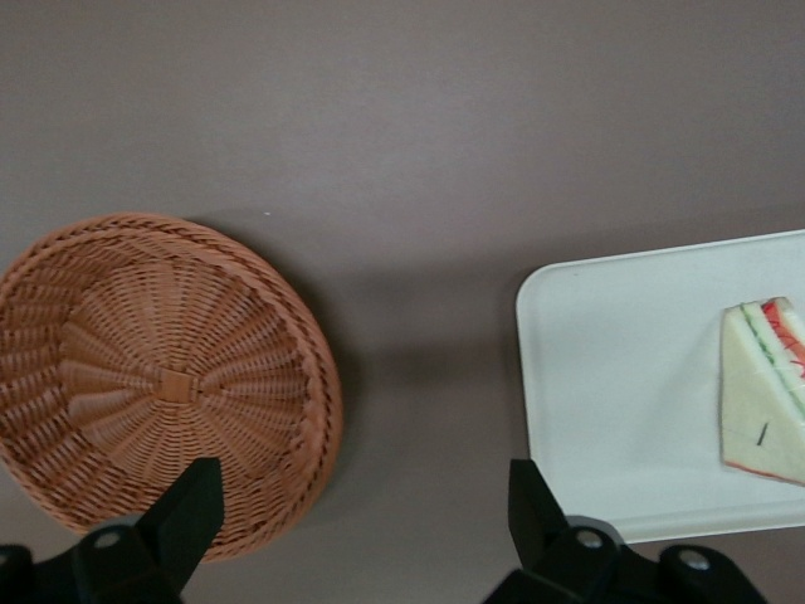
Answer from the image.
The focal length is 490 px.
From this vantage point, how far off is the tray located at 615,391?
Depth: 41.8cm.
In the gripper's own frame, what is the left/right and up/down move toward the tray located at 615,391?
You'd move 19.4cm to the right and 6.1cm down.
